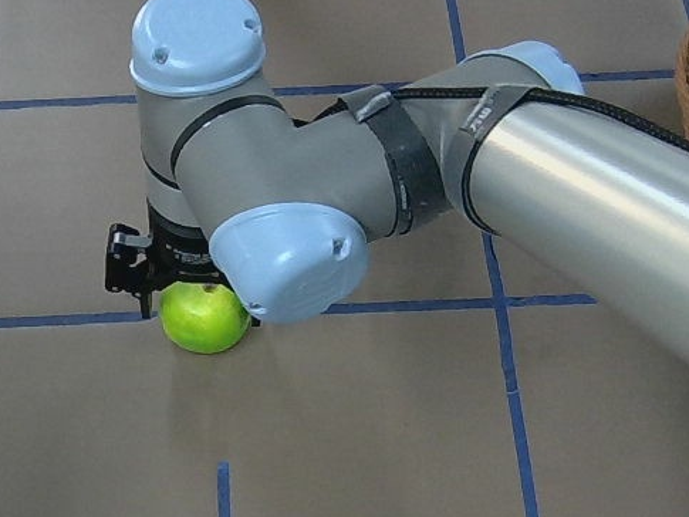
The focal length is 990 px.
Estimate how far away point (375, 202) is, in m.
0.53
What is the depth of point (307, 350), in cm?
86.3
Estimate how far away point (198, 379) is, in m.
0.86
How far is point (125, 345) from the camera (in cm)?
87.4
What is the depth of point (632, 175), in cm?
42.2
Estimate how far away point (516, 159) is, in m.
0.48
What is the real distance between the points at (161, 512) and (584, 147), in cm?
47.4
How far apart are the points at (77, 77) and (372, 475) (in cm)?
49.2
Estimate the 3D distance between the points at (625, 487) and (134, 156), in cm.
52.5
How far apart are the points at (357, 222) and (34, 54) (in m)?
0.59
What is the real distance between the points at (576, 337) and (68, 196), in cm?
47.8
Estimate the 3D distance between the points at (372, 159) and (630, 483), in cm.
43.2
